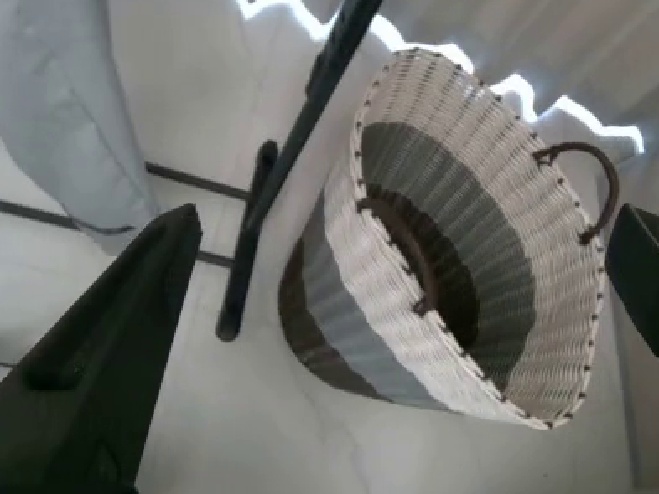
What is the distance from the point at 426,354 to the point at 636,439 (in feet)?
2.635

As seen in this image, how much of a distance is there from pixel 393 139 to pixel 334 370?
0.405 metres

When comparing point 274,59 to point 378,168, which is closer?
point 378,168

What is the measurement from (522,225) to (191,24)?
0.838 m

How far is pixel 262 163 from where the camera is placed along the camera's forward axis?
1112 mm

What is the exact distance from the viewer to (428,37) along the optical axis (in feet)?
4.535

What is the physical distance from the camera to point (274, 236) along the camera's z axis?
107.9 centimetres

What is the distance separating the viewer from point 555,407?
2.110ft

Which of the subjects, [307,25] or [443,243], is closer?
[443,243]

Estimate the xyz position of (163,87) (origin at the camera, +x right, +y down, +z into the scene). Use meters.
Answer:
(-0.337, -0.328, 1.125)

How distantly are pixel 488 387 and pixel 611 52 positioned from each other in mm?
1122

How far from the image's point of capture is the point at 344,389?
3.145 feet

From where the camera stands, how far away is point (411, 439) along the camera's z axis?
3.358 ft

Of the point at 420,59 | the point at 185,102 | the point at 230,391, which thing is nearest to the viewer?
the point at 420,59

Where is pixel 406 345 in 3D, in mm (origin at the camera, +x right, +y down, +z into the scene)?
(98, 123, 673)

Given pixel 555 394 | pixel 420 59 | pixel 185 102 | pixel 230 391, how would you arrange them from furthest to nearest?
1. pixel 185 102
2. pixel 230 391
3. pixel 420 59
4. pixel 555 394

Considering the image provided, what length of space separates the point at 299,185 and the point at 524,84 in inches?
30.40

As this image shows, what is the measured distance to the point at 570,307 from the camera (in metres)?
0.737

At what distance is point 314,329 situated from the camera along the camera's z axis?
86.5cm

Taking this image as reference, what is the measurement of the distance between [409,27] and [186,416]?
105.4cm

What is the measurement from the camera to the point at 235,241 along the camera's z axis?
1.045 metres

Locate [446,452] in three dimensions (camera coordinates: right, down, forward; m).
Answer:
(0.229, 0.397, 1.035)

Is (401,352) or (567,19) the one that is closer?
(401,352)
